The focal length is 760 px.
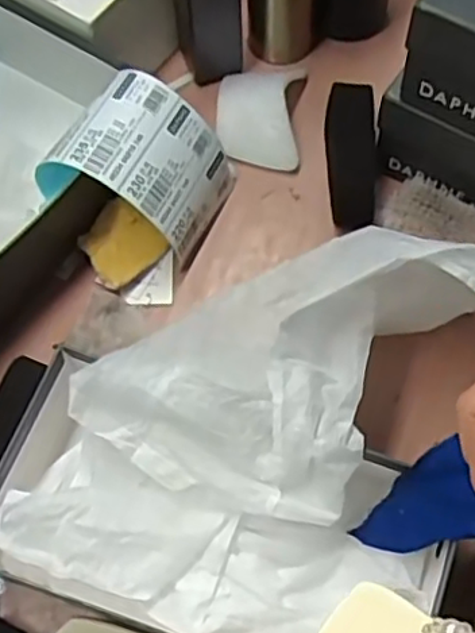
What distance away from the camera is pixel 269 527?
0.514 metres

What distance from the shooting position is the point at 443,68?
1.800 ft

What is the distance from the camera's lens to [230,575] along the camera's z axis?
498mm

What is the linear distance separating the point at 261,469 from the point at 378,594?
0.600 ft

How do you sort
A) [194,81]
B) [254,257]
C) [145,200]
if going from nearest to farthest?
[145,200] → [254,257] → [194,81]

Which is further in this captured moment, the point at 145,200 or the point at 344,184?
the point at 344,184

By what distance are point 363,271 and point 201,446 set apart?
0.157 m

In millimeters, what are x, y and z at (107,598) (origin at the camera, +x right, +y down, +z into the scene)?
(-82, 177, 472)

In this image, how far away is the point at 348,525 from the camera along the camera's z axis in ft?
1.714

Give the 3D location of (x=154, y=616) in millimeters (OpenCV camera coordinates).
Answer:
(-53, 193, 482)

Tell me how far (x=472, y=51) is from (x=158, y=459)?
13.65 inches

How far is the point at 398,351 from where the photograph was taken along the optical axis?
60.1cm

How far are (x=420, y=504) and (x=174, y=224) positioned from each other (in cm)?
29.0

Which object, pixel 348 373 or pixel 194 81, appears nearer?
pixel 348 373

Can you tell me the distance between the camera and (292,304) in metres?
0.547

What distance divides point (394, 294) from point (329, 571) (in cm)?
21.4

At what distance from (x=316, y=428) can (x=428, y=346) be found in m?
0.153

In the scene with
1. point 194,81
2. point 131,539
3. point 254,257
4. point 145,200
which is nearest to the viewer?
point 131,539

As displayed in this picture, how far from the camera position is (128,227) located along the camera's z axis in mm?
655

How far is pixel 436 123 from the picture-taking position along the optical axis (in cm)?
60.0

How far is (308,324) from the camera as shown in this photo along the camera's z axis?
1.675 ft

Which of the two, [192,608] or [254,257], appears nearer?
[192,608]

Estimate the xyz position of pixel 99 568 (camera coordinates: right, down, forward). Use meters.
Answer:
(-0.089, 0.162, 0.483)
